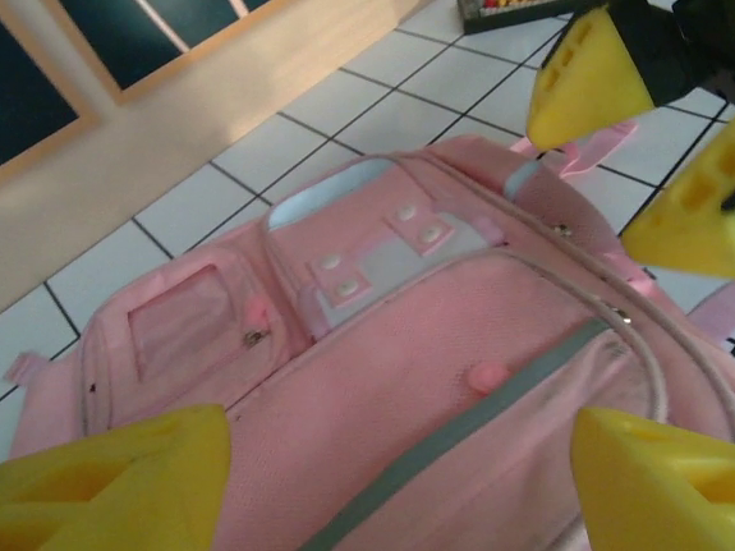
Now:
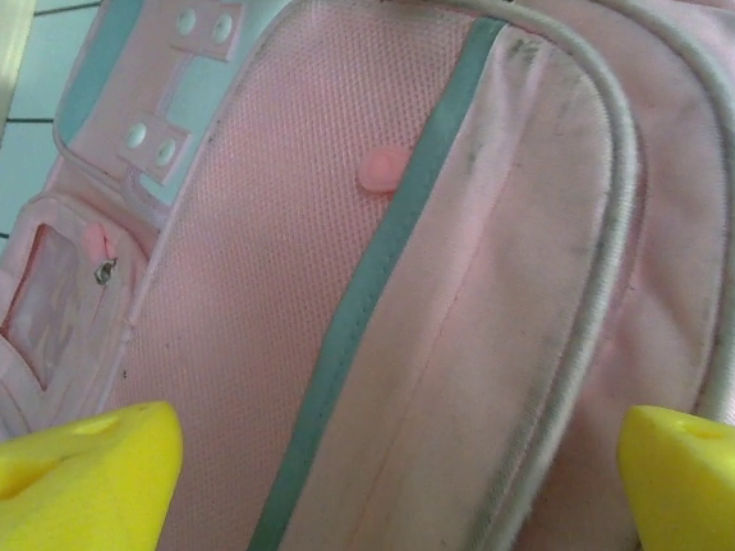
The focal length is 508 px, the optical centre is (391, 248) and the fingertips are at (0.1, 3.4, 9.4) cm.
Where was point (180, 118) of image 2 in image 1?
[369, 271]
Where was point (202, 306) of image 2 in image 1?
[318, 403]
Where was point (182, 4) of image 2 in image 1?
[408, 199]
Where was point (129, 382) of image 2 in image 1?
[240, 426]
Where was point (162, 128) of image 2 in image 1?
[352, 269]
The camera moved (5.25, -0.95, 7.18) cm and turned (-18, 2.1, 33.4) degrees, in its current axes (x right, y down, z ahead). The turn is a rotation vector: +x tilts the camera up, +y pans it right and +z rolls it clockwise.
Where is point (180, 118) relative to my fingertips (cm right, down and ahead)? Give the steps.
In image 1: (369, 271)
Lens distortion: small
Corrected for the turn = (369, 271) rotated by (18, -2.1, -33.4) degrees = (321, 131)
Shift in x = 321 − 180 = 141 px
Pixels from centre = 321 − 391 = -70 px
Depth = (focal length × move right − pixels from centre × move ahead) / shift = (508 × 5.25 − (-70) × 7.18) / 141 = (2667 − (-502.6)) / 141 = 3169.6 / 141 = 22.5 cm
Right of the camera = (x − centre x) × depth / focal length = (180 − 391) × 22.5 / 508 = -9.3 cm
Down from the camera = (y − centre y) × depth / focal length = (118 − 248) × 22.5 / 508 = -5.8 cm
Offset = (right, down, depth) − fingertips = (-9.3, -5.8, 22.5) − (0.1, 3.4, 9.4) = (-9.4, -9.2, 13.1) cm
Between the fingers? no
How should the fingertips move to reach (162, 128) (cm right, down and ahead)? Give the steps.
In image 1: (352, 269)
Lens distortion: small
Corrected for the turn = (352, 269) rotated by (18, -2.1, -33.4) degrees = (305, 140)
Shift in x = 305 − 162 = 143 px
Pixels from centre = 305 − 391 = -86 px
Depth = (focal length × move right − pixels from centre × move ahead) / shift = (508 × 5.25 − (-86) × 7.18) / 143 = (2667 − (-617.48)) / 143 = 3284.48 / 143 = 23.0 cm
Right of the camera = (x − centre x) × depth / focal length = (162 − 391) × 23.0 / 508 = -10.4 cm
Down from the camera = (y − centre y) × depth / focal length = (128 − 248) × 23.0 / 508 = -5.4 cm
Offset = (right, down, depth) − fingertips = (-10.4, -5.4, 23.0) − (0.1, 3.4, 9.4) = (-10.5, -8.8, 13.6) cm
Between the fingers? no
